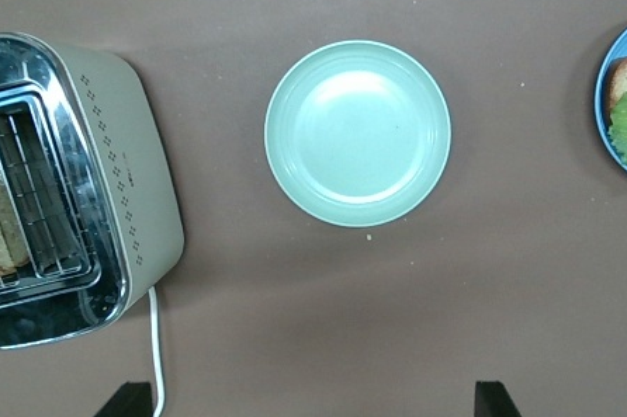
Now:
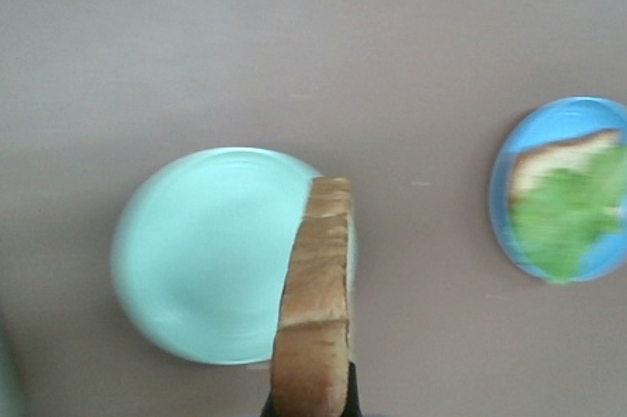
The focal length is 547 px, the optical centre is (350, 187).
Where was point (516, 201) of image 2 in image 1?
[615, 103]
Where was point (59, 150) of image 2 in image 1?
[223, 43]
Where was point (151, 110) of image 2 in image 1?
[292, 12]
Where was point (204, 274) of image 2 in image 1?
[328, 150]
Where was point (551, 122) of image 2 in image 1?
out of view
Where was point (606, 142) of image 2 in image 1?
out of view
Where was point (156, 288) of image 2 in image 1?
[290, 157]
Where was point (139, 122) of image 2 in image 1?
[283, 22]
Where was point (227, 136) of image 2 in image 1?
[351, 36]
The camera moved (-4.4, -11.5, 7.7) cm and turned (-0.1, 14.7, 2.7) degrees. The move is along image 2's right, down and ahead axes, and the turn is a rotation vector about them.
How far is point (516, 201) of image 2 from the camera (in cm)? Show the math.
In image 1: (615, 103)
Lens distortion: small
Without the rotation = (615, 103) rotated by (0.1, -14.7, -2.7) degrees = (454, 101)
Parallax in y = 101 − 201 = -100 px
Pixels from centre = 101 − 187 = -86 px
Depth = (focal length × move down − pixels from centre × move ahead) / parallax = (547 × (-11.5) − (-86) × 7.7) / (-100) = (-6290.5 − (-662.2)) / (-100) = -5628.3 / (-100) = 56.3 cm
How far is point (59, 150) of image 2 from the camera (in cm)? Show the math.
In image 1: (223, 43)
Lens distortion: small
Without the rotation = (223, 43) rotated by (0.1, -14.7, -2.7) degrees = (54, 37)
Parallax in y = 37 − 150 = -113 px
Pixels from centre = 37 − 187 = -150 px
Depth = (focal length × move down − pixels from centre × move ahead) / parallax = (547 × (-11.5) − (-150) × 7.7) / (-113) = (-6290.5 − (-1155)) / (-113) = -5135.5 / (-113) = 45.4 cm
